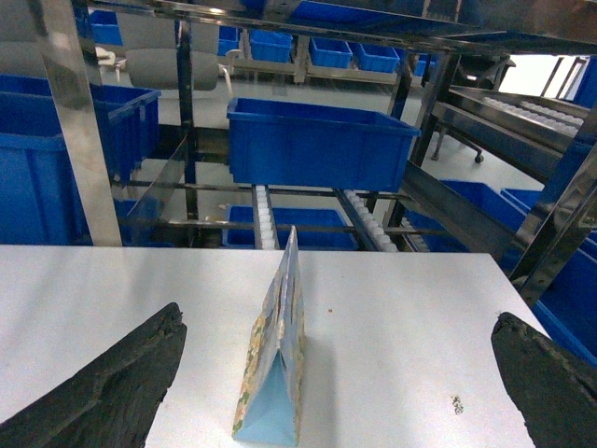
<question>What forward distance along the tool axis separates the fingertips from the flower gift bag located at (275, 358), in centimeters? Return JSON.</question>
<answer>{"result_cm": 8.8}</answer>
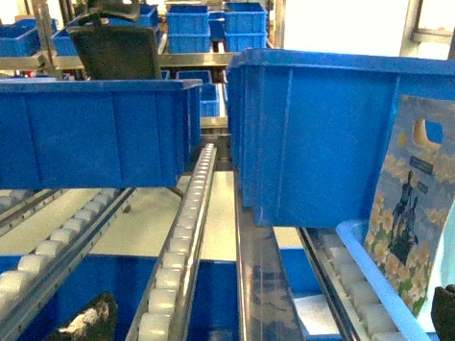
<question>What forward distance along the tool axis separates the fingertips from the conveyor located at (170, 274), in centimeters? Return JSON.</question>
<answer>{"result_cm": 21.9}</answer>
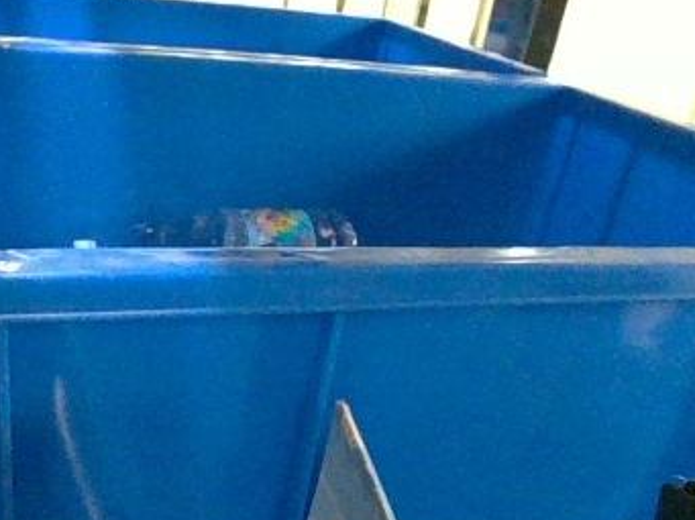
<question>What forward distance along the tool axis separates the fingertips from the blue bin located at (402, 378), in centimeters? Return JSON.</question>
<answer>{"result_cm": 15.4}</answer>
